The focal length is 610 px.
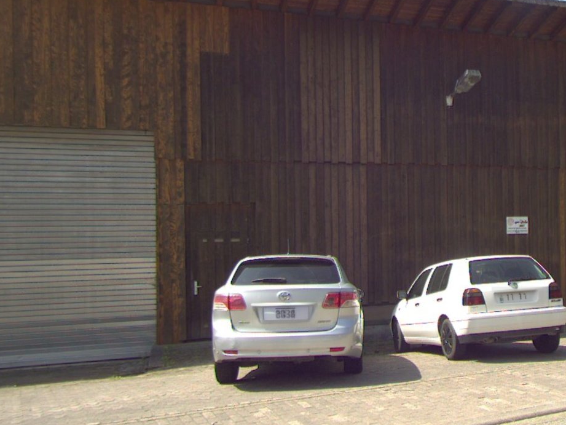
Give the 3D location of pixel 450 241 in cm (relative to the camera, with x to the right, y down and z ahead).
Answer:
(381, 63, 1335)

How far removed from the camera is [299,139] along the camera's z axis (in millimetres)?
12731

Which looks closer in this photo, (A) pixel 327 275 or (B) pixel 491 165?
(A) pixel 327 275

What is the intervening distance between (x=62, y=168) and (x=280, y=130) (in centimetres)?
415

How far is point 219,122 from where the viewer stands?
40.8ft

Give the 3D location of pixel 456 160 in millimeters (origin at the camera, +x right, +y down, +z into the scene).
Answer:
(3984, -1149, 13454)

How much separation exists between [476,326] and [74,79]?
852cm

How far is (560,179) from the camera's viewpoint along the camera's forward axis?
13994mm

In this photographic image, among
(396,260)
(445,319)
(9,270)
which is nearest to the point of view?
(445,319)

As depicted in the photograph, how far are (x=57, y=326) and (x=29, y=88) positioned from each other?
166 inches

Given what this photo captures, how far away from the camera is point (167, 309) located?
12208mm

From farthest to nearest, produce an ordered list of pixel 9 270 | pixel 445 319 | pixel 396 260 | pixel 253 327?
1. pixel 396 260
2. pixel 9 270
3. pixel 445 319
4. pixel 253 327

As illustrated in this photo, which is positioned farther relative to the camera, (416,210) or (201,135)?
(416,210)

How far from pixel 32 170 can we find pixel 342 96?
20.0 ft

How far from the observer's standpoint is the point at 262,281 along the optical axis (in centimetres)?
669

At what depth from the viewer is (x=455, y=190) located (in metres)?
13.4

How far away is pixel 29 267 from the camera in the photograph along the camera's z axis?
39.8 feet

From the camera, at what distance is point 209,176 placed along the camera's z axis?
12.4 meters

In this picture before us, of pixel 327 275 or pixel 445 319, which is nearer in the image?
pixel 327 275

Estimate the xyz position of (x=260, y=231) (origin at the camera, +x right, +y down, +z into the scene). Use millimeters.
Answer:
(-407, 374, 12585)

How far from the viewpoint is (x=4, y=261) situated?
474 inches

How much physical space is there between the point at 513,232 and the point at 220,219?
22.1ft

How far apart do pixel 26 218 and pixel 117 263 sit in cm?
174
